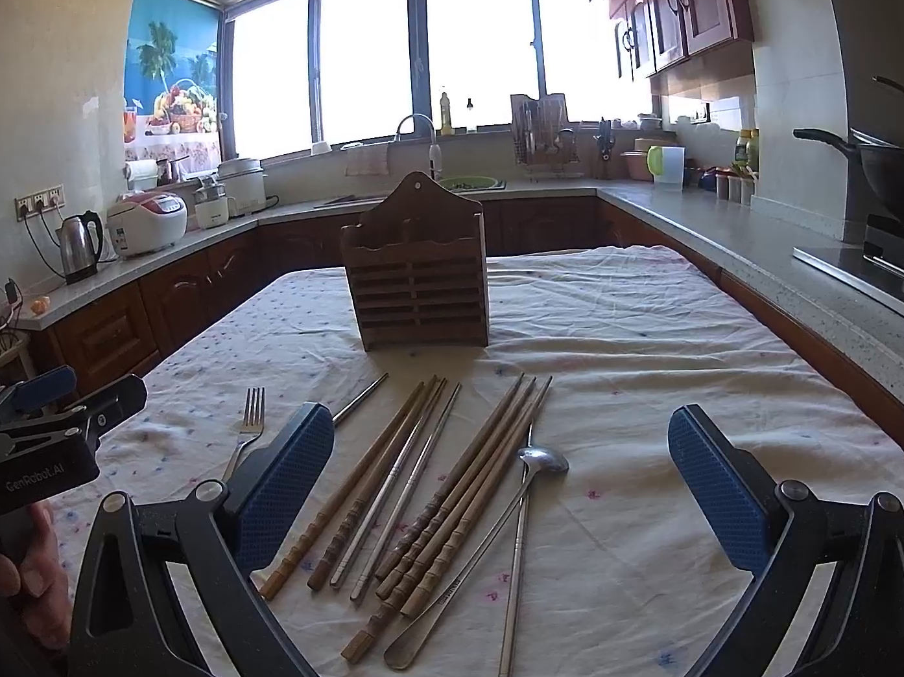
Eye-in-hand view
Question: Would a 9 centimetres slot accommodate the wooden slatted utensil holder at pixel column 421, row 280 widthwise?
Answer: No.

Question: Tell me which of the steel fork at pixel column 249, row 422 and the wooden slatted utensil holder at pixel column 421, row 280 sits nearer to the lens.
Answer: The steel fork.

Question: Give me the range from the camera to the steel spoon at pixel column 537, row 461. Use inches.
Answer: 9.5 inches.

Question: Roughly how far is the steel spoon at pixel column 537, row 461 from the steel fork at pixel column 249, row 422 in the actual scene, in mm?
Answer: 250 millimetres.

